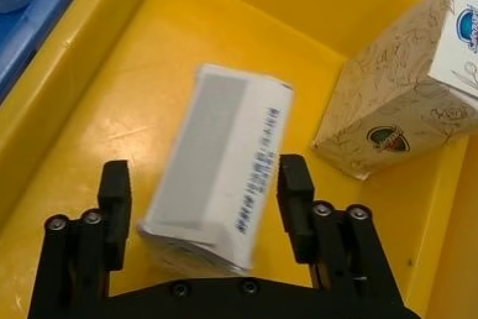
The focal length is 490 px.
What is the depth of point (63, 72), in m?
0.191
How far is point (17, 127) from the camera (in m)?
0.172
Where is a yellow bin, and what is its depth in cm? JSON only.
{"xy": [197, 17], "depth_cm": 27.6}
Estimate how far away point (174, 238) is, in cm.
15.8
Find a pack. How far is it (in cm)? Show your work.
Location: (221, 156)
Opposite edges: (168, 160), (269, 185)
Apparent size = sqrt((269 - 168)^2 + (185 - 160)^2) = 104 px
Physical size ≈ 3.5 cm
Depth = focal length * physical size / apparent size = 490 * 3.5 / 104 = 16.5 cm
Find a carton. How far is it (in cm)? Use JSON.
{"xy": [425, 85], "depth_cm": 18.0}
